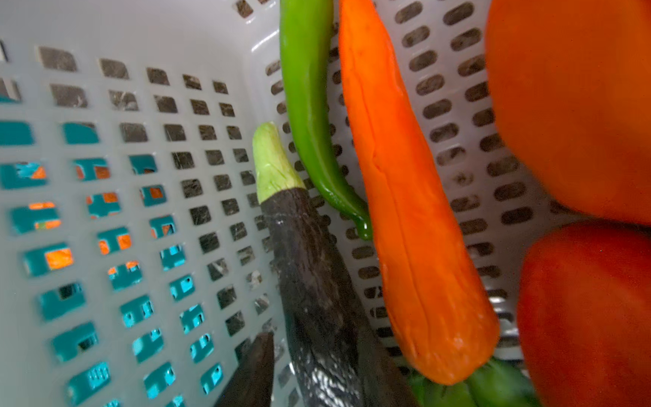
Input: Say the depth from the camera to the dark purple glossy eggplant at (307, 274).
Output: ~97 mm
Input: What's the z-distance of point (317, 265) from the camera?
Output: ~99 mm
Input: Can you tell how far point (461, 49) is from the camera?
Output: ~99 mm
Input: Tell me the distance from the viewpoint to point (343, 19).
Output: ~93 mm
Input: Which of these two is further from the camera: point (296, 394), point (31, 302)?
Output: Point (296, 394)
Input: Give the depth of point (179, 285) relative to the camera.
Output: ~85 mm
